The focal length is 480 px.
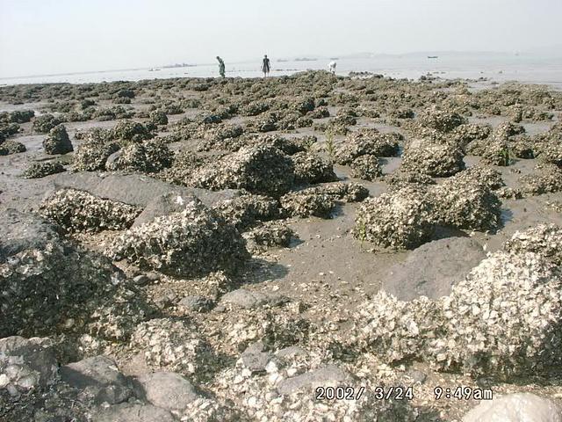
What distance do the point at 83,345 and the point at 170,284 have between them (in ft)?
5.30

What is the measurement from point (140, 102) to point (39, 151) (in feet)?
51.3

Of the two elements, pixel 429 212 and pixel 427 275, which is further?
pixel 429 212

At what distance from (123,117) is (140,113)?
0.88 metres

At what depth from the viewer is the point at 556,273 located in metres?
4.55

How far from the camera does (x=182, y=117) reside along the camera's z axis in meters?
23.0

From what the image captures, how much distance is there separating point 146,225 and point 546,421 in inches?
210

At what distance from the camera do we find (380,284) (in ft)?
20.7

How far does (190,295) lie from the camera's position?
19.6 feet

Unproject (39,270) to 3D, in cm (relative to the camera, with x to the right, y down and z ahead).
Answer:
(-248, 61, 498)

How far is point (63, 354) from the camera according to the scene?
4418 mm

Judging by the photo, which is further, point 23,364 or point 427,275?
point 427,275

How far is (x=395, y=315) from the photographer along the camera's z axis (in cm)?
479

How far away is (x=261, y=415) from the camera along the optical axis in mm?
3686

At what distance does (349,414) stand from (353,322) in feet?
6.41

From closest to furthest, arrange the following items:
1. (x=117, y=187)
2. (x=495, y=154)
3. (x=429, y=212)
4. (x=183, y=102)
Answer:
1. (x=429, y=212)
2. (x=117, y=187)
3. (x=495, y=154)
4. (x=183, y=102)

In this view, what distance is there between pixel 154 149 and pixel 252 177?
3.96 metres

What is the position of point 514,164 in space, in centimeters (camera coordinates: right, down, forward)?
(556, -110, 1151)

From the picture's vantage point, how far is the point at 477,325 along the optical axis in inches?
170

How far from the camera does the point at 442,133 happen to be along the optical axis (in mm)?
13766

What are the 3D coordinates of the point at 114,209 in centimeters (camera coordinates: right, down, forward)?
(-285, -2, 827)

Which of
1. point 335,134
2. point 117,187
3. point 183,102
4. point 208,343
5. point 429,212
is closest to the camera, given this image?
point 208,343

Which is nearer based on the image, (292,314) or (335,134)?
(292,314)
